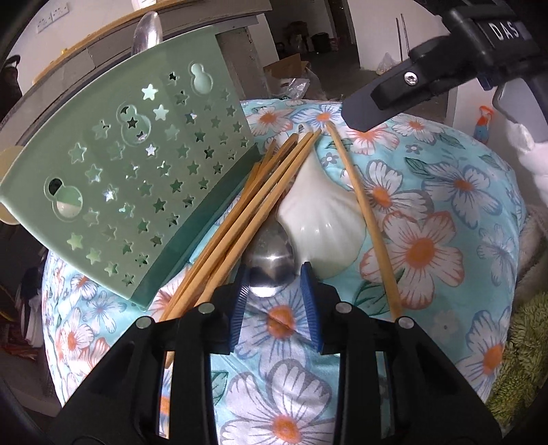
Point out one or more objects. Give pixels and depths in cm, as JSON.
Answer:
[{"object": "green holder", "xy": [137, 178], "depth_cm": 10.9}, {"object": "white spoon", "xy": [322, 223], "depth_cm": 12.9}, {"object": "metal spoon", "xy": [271, 264], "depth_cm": 12.7}, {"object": "chopsticks", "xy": [253, 209], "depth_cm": 15.1}]

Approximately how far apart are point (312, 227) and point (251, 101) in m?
0.283

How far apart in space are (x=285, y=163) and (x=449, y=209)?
13.8 centimetres

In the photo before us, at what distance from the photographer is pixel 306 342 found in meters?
0.094

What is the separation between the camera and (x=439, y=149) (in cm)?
15.1

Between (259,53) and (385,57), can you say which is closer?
(259,53)

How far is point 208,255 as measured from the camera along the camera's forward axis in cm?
13.6

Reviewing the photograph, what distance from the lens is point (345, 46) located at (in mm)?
3233

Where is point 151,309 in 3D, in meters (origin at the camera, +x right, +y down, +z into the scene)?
(-0.087, 0.065, 0.118)

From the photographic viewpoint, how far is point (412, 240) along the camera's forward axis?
0.112m

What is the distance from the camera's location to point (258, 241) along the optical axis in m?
0.139

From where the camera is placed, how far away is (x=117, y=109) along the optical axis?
8.2 cm

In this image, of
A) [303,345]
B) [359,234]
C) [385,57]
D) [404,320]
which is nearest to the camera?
[404,320]

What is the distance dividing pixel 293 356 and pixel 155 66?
18.4cm

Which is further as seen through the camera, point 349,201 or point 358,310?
point 349,201

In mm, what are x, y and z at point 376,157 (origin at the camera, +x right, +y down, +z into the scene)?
(89, -53, 166)

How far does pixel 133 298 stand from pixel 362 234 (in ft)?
0.546

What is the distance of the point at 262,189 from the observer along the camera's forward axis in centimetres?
16.0
